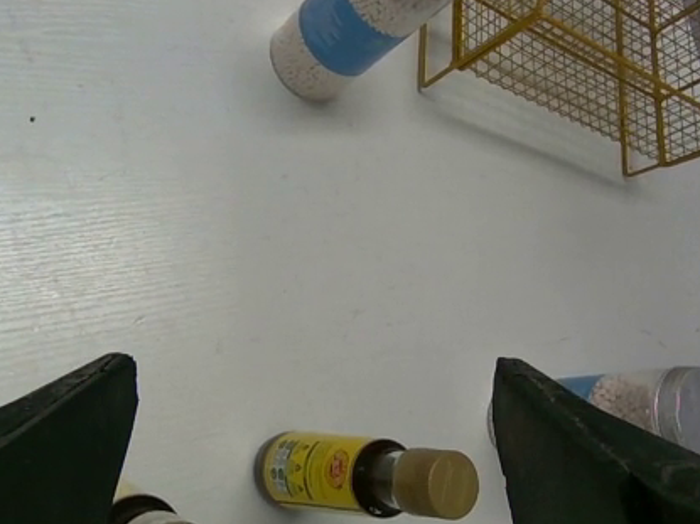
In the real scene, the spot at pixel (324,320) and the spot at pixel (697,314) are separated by 44 cm, point to point.
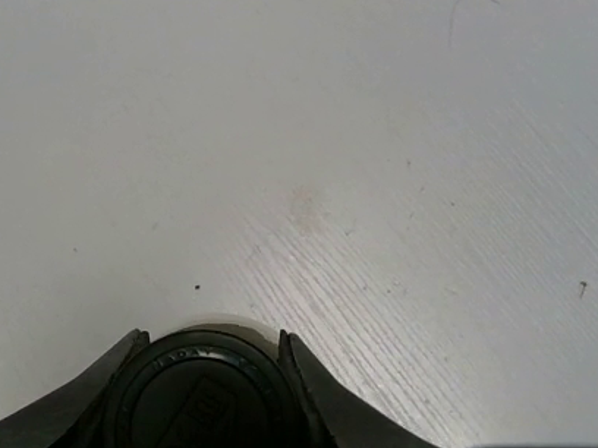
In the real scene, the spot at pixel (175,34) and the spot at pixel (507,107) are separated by 22 cm, point to point.
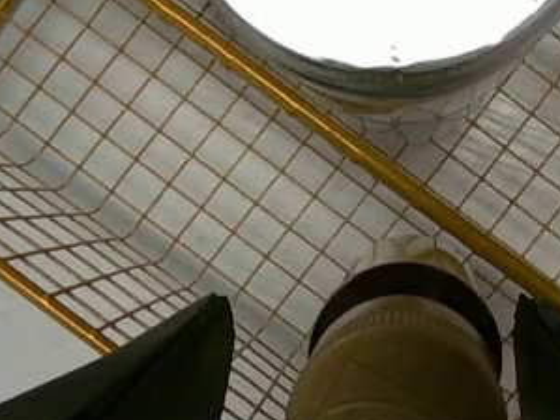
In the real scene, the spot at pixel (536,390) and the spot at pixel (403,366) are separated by 5 cm, point to point.
